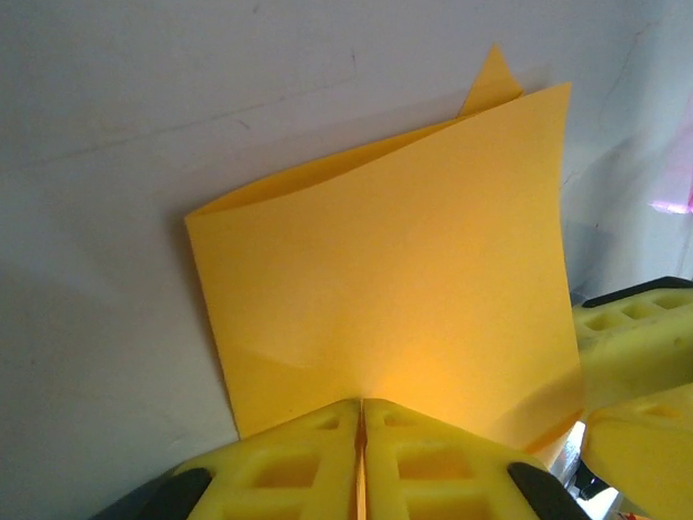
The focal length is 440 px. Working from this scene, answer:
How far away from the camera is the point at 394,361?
0.094 meters

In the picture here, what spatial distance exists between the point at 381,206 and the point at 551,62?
0.210 ft

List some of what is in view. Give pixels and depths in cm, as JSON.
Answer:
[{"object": "paper", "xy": [404, 282], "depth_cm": 8.9}]

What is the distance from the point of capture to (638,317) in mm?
142

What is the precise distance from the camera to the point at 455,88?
0.270ft

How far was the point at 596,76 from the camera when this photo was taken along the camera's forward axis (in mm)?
126

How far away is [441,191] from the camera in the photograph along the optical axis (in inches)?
3.45

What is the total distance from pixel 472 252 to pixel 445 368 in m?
0.029

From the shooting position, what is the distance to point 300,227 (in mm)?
67

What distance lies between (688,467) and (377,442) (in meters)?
0.069

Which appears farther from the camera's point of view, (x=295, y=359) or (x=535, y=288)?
(x=535, y=288)

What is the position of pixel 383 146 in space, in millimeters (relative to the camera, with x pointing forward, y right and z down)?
(74, 6, -19)

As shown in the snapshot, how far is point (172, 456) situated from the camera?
6.4 cm

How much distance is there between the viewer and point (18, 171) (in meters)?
0.041

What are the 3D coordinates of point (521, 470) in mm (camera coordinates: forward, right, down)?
(62, 25, 30)

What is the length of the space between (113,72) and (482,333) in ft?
0.318

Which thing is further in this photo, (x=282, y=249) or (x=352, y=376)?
(x=352, y=376)

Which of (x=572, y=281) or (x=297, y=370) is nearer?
(x=297, y=370)
